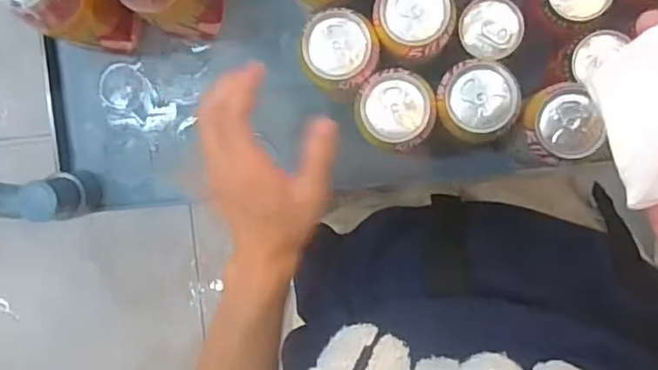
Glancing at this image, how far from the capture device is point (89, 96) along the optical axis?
26.37 inches

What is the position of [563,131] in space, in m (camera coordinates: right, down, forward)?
(0.178, -0.041, 0.469)

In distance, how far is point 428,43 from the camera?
1.584ft

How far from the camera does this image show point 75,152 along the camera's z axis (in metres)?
0.677

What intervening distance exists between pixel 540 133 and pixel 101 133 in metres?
0.455

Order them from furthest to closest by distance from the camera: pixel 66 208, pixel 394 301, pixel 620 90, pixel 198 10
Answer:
1. pixel 66 208
2. pixel 198 10
3. pixel 394 301
4. pixel 620 90

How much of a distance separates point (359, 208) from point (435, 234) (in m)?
0.210

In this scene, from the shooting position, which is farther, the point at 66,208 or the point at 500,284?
the point at 66,208

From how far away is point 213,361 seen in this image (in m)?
0.462

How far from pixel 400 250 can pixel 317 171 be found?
0.128m

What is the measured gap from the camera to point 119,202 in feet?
2.266

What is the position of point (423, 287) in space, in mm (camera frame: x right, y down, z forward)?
(72, 77, 472)

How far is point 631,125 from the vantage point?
33.8 cm

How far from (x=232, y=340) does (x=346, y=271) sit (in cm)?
12.0

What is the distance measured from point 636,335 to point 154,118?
49.9cm

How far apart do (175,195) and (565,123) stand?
419mm

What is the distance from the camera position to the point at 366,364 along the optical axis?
35.3cm

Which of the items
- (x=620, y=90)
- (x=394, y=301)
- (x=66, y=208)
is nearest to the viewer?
(x=620, y=90)

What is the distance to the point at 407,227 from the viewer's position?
583 millimetres

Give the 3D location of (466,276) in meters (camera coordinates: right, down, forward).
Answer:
(0.106, 0.070, 0.479)

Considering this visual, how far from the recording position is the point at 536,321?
0.424m

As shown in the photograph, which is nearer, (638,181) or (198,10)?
(638,181)
